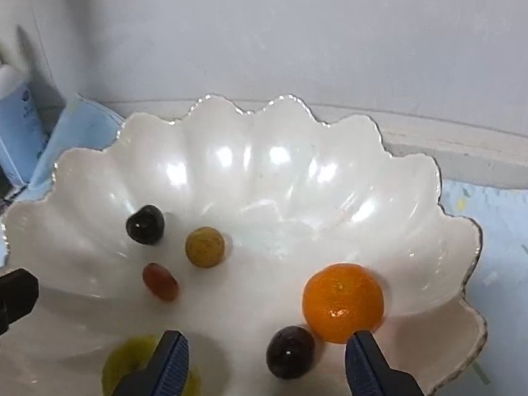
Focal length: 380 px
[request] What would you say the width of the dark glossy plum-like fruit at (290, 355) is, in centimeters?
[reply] 2.5
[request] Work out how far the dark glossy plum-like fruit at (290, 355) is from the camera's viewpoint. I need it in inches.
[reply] 7.1
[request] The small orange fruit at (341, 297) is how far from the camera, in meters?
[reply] 0.188
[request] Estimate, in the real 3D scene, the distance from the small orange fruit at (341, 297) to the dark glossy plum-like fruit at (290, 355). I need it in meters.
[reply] 0.039
